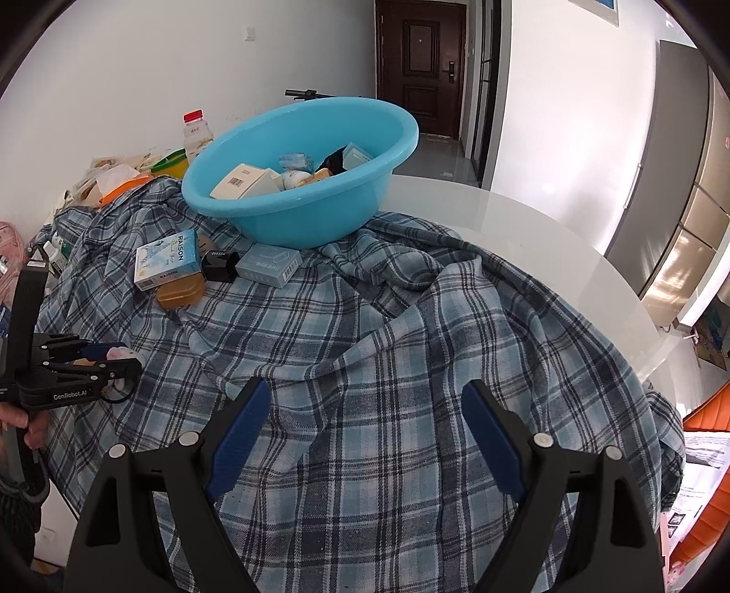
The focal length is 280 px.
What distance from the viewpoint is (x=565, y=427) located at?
168 millimetres

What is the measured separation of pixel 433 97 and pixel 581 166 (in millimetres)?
2910

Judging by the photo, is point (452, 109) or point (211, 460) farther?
point (452, 109)

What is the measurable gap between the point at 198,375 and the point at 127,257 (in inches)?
10.10

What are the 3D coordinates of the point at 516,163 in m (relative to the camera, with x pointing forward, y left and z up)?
(1.235, -0.846, 0.791)

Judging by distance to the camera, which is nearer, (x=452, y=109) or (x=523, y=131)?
(x=523, y=131)

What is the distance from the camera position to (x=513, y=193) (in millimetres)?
1376

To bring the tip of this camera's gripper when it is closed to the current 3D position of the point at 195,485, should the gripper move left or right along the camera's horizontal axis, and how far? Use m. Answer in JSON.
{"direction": "left", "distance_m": 0.044}

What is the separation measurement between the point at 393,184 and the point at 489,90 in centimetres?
222.1

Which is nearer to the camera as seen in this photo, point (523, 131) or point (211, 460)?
point (211, 460)

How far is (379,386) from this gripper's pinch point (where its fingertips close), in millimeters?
92

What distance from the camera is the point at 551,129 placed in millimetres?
1009

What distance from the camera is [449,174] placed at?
7.983 feet

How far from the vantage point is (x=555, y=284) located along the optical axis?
301mm

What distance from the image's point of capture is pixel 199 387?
21.2 cm

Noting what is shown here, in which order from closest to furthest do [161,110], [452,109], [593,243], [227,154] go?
1. [227,154]
2. [161,110]
3. [593,243]
4. [452,109]

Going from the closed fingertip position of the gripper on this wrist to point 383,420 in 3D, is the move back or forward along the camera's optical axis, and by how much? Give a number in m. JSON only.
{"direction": "forward", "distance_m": 0.067}

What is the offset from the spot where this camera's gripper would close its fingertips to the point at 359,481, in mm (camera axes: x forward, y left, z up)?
(35, 4, -83)

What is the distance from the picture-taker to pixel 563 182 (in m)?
1.202

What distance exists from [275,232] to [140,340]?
203 mm

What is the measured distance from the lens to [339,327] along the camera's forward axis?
257mm

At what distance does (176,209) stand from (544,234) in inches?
24.34

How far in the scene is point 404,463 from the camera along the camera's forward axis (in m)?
0.173

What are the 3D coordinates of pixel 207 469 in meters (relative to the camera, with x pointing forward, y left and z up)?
(0.059, 0.043, -0.045)

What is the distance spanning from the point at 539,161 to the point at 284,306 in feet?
5.247

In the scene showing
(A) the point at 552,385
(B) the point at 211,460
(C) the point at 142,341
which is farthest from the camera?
(C) the point at 142,341

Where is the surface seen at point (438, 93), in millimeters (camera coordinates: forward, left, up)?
(2983, -1040, 2964)
